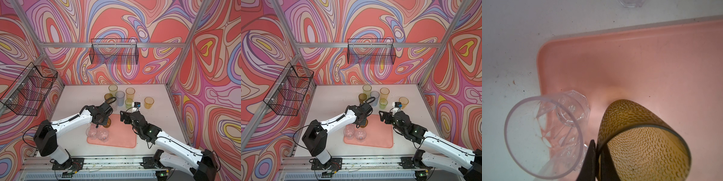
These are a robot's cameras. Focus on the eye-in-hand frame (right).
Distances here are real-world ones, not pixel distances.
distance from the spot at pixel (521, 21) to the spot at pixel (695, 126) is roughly 345 mm
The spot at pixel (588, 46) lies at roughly 167 mm from the camera.
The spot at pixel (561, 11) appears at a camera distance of 163 mm.
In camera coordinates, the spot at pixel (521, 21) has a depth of 168 mm.
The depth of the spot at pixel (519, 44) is 175 mm.
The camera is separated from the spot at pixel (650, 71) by 169 mm.
